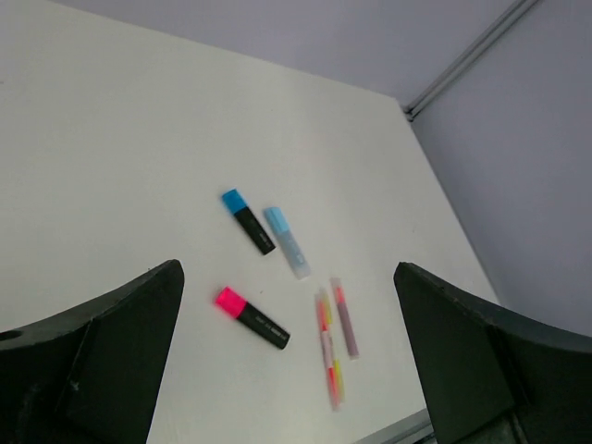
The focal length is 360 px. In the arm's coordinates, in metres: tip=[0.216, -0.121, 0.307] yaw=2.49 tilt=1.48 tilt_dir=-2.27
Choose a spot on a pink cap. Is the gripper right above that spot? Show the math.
Pink cap: pixel (228, 300)
Where the gripper would land: (149, 387)
Error right in the image: about 0.068 m
Error up in the image: about 0.104 m
Image right, in the arm's axes = (cos(yaw), sin(yaw)) = (cos(2.49), sin(2.49)) = (-0.795, 0.606)
Image up, in the arm's axes = (-sin(yaw), cos(yaw)) = (-0.606, -0.795)
Move = error right * image right + error up * image up = 0.068 * (-0.795, 0.606) + 0.104 * (-0.606, -0.795) = (-0.117, -0.041) m
Goal = tip + move = (0.216, -0.121) + (-0.117, -0.041) = (0.099, -0.162) m
Distance to move = sqrt((-0.117)^2 + (-0.041)^2) = 0.124 m
Lined up (within 0.02 m)? 0.124 >= 0.02, so no
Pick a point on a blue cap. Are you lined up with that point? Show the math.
Blue cap: pixel (274, 216)
Where the gripper would land: (149, 387)
Error right in the image: about 0.123 m
Error up in the image: about 0.250 m
Image right, in the arm's axes = (cos(yaw), sin(yaw)) = (cos(2.49), sin(2.49)) = (-0.795, 0.606)
Image up, in the arm's axes = (-sin(yaw), cos(yaw)) = (-0.606, -0.795)
Move = error right * image right + error up * image up = 0.123 * (-0.795, 0.606) + 0.250 * (-0.606, -0.795) = (-0.249, -0.124) m
Goal = tip + move = (0.216, -0.121) + (-0.249, -0.124) = (-0.033, -0.245) m
Distance to move = sqrt((-0.249)^2 + (-0.124)^2) = 0.278 m
Lined up (within 0.02 m)? 0.278 >= 0.02, so no
